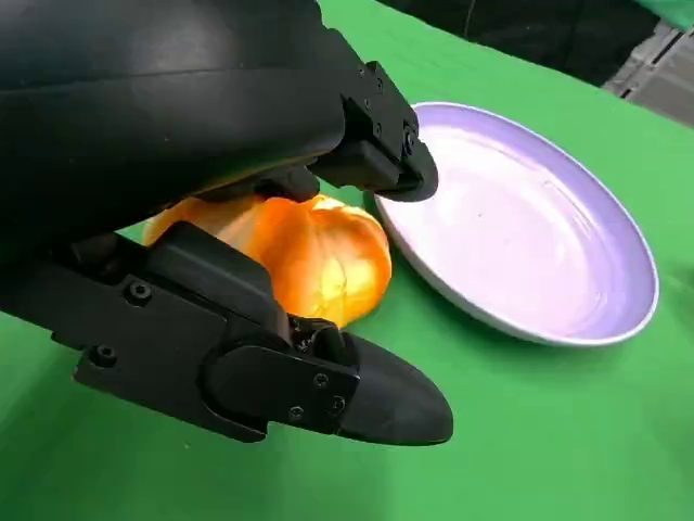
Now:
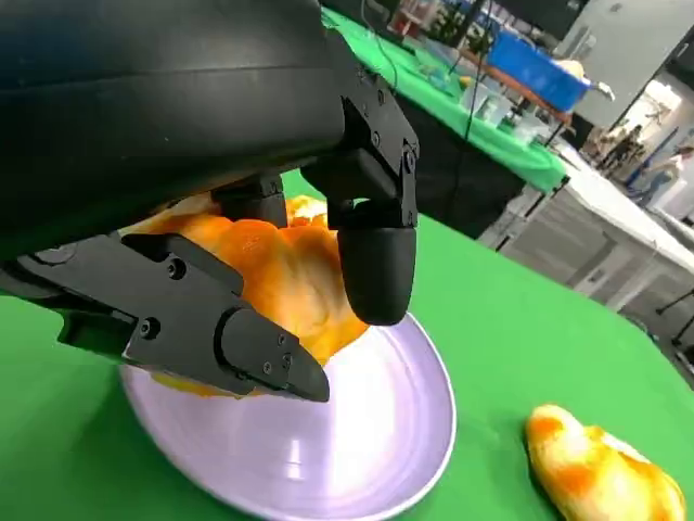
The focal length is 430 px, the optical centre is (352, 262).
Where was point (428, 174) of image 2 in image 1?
[541, 23]
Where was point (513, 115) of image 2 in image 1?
out of view
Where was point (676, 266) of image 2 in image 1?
out of view
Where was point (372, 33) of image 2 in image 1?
out of view
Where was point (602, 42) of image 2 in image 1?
out of view
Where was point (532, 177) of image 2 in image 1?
[669, 12]
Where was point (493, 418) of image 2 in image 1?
[672, 268]
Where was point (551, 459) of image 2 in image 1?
out of view
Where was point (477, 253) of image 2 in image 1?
[622, 110]
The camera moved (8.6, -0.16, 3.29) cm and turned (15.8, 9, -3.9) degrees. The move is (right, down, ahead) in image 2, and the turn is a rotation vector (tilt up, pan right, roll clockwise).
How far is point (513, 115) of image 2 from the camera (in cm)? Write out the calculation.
Same point in image 1: out of view, so can't triangulate
Estimated depth: about 98.7 cm
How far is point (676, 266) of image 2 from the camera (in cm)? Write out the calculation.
Same point in image 1: out of view, so can't triangulate
Estimated depth: about 116.1 cm
